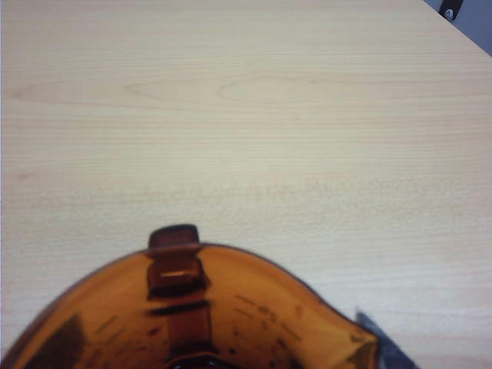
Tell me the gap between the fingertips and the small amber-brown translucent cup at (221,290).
0.021 meters
